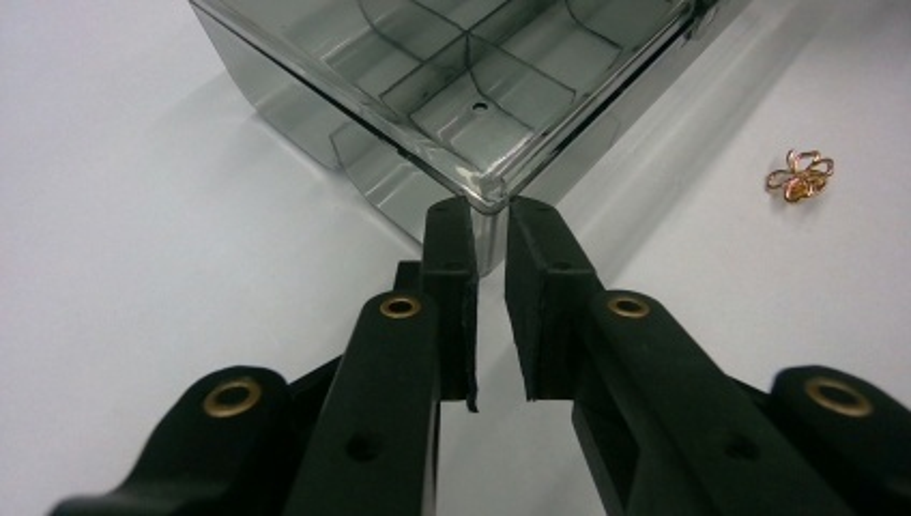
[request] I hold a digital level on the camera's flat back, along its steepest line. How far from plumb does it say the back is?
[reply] 62 deg
